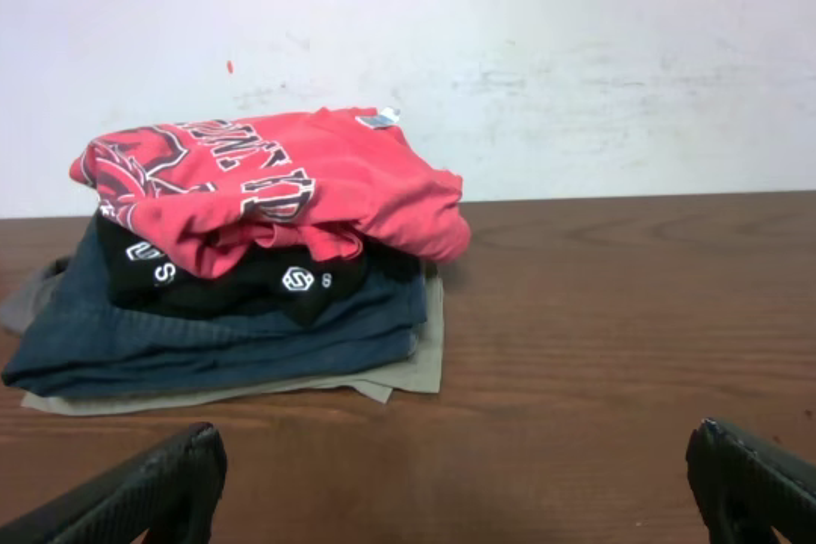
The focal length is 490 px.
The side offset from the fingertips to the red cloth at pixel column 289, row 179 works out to 10.6 cm left.
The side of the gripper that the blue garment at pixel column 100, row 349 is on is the left.
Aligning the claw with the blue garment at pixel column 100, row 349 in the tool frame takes 20.8 cm left and 9.3 cm down.
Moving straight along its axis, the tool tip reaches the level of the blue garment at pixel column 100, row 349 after 16.3 cm.
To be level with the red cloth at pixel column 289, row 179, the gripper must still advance 23.1 cm.
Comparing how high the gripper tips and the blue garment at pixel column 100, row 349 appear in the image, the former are lower.
